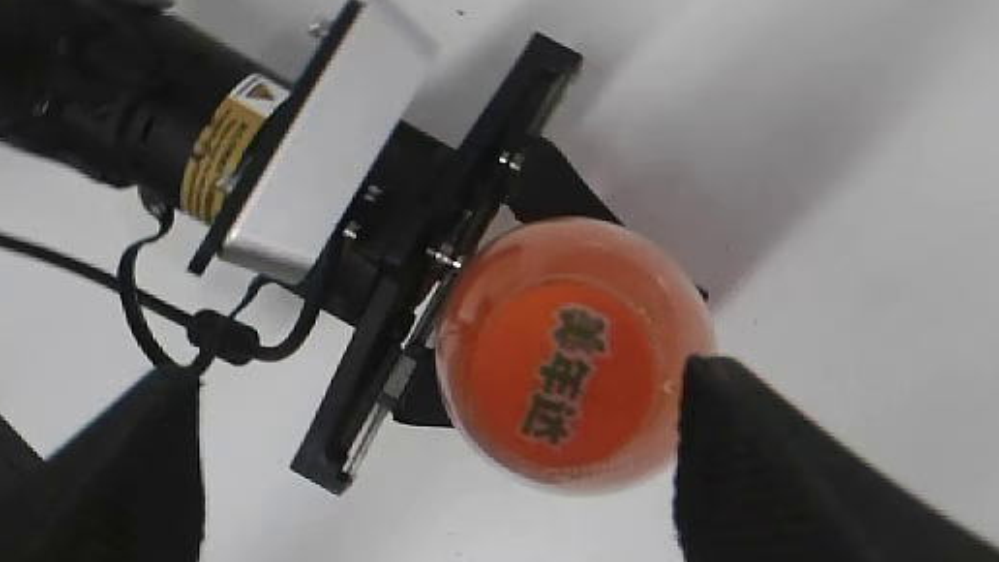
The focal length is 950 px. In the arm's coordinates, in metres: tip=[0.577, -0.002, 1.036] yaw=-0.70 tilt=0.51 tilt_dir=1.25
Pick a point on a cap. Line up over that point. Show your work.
Cap: at (574, 353)
Going straight down, the gripper lands at: (476, 404)
Gap right in the picture ≈ 0.016 m
Gap up in the picture ≈ 0.008 m
Picture right, in the arm's axes = (cos(yaw), sin(yaw)) = (cos(-0.70), sin(-0.70)) = (0.765, -0.644)
Picture up, in the arm's axes = (-sin(yaw), cos(yaw)) = (0.644, 0.765)
Move = gap right × picture right + gap up × picture up = 0.016 × (0.765, -0.644) + 0.008 × (0.644, 0.765) = (0.017, -0.004) m
Goal = tip + move = (0.577, -0.002) + (0.017, -0.004) = (0.594, -0.006) m
Length of the move = √(0.017² + (-0.004)²) = 0.017 m
Already lined up (within 0.02 m)? 0.017 < 0.02, so yes
